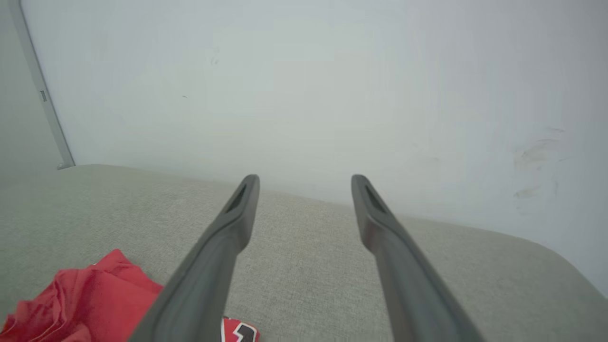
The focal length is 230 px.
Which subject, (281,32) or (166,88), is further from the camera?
(166,88)

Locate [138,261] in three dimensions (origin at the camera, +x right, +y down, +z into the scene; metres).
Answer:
(-0.209, 0.121, 0.290)

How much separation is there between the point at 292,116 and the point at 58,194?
1.672 feet

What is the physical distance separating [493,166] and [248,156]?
58.9cm

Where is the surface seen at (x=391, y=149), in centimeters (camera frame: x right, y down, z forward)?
(20.8, -4.2, 54.0)

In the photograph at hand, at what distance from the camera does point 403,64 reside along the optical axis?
474 millimetres

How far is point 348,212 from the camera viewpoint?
1.442 feet

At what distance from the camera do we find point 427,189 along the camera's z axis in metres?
0.55

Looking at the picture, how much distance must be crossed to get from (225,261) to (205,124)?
2.157 feet

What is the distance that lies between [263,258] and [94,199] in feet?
1.19

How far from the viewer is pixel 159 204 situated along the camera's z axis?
1.371 feet

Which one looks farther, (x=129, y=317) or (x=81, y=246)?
(x=81, y=246)

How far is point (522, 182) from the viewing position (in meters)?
0.48

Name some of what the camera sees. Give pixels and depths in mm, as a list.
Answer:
- garment [90,299]: 216 mm

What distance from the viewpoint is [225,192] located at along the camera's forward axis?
0.47m

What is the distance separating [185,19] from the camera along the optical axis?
57.3cm

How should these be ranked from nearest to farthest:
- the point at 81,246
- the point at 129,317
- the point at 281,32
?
the point at 129,317 → the point at 81,246 → the point at 281,32

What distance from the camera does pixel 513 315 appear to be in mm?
246
